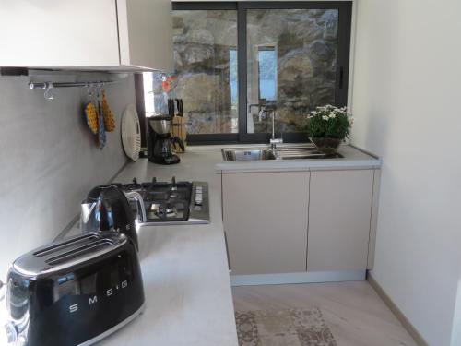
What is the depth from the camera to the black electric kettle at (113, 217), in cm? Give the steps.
Opposite edges: (91, 189), (138, 249)
Actual span across the line of sight ≈ 24.0 cm
Apparent span = √((138 - 91)² + (249 - 189)²) = 76 px
Focal length ≈ 410 px
Distance from the camera = focal length · actual span / apparent span = 410 · 24.0 / 76 = 129.5 cm
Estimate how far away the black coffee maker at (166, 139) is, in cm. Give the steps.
Opposite edges: (166, 115), (166, 164)
Actual span across the line of sight ≈ 32.9 cm
Apparent span = 164 - 115 = 49 px
Distance from the camera = focal length · actual span / apparent span = 410 · 32.9 / 49 = 275.3 cm
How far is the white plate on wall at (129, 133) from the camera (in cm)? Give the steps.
Opposite edges: (131, 105), (130, 160)
Actual span across the line of sight ≈ 36.8 cm
Apparent span = √((131 - 130)² + (160 - 105)²) = 55 px
Distance from the camera = focal length · actual span / apparent span = 410 · 36.8 / 55 = 274.3 cm
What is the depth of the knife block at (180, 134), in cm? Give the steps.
Opposite edges: (179, 116), (179, 152)
Actual span across the line of sight ≈ 27.2 cm
Apparent span = 152 - 116 = 36 px
Distance from the camera = focal length · actual span / apparent span = 410 · 27.2 / 36 = 309.8 cm
